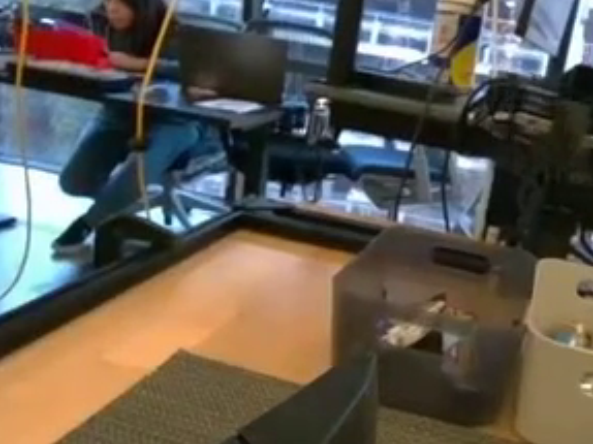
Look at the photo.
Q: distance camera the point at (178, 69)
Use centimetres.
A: 244.6 cm
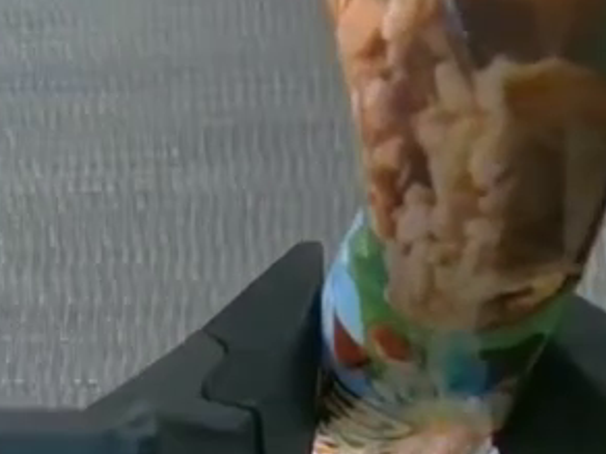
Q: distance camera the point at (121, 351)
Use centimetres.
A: 23.3 cm
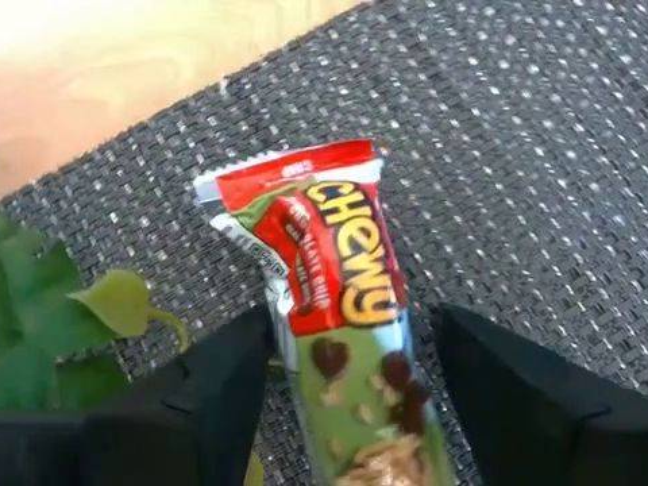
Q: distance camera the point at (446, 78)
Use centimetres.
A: 12.5 cm
